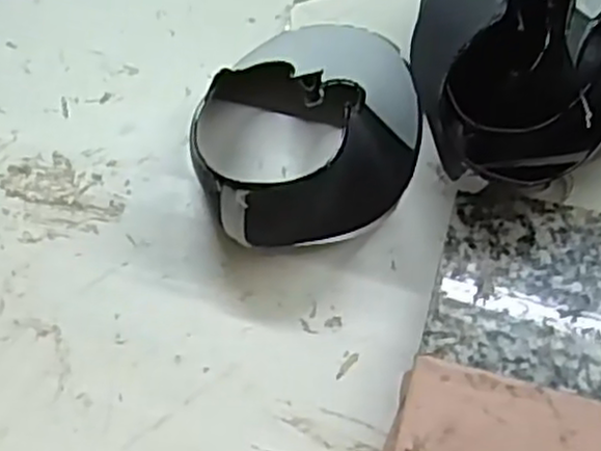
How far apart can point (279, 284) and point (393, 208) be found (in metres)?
0.093

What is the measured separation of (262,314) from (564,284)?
0.174 m

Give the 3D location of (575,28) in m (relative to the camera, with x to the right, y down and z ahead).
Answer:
(0.160, -0.115, 0.461)

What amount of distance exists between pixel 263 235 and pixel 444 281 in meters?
0.109

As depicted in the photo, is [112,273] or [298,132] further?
[298,132]

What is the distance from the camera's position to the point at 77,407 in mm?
436

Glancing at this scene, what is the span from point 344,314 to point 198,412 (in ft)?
0.337

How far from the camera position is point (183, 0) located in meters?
0.656

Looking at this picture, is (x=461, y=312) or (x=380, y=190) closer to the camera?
(x=461, y=312)

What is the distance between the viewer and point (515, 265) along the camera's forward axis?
0.454 metres

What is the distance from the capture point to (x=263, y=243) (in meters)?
0.473

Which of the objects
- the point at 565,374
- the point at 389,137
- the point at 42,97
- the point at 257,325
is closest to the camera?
the point at 565,374

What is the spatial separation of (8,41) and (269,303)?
1.091 ft

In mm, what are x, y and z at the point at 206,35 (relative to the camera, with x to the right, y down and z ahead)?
(-75, -151, 621)

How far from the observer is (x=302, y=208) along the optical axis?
0.464 meters

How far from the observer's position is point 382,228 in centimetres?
50.4

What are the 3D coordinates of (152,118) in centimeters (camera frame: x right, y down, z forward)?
(-10.9, -7.8, 56.9)

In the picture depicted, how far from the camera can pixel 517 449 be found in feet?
1.273

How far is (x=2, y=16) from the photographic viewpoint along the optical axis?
2.132ft

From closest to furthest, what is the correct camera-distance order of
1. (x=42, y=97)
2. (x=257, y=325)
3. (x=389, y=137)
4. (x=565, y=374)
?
(x=565, y=374)
(x=257, y=325)
(x=389, y=137)
(x=42, y=97)

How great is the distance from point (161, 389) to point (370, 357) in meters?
0.120

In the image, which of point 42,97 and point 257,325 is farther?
point 42,97

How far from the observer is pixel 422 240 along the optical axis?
0.497 meters
